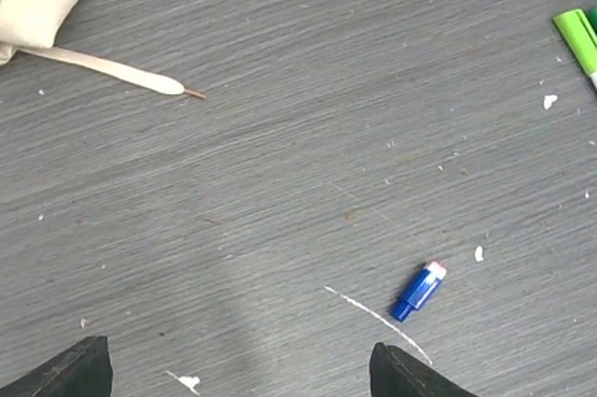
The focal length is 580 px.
Prompt: Horizontally in the image, is the blue pen cap seen at <425, 283> on the left or the right of the green cap seen at <572, 24>?
Response: left

Prompt: Along the gripper's pointing axis, does a displacement of 40 cm bring the fingertips beyond the plane level with the green cap seen at <572, 24>?
Response: yes

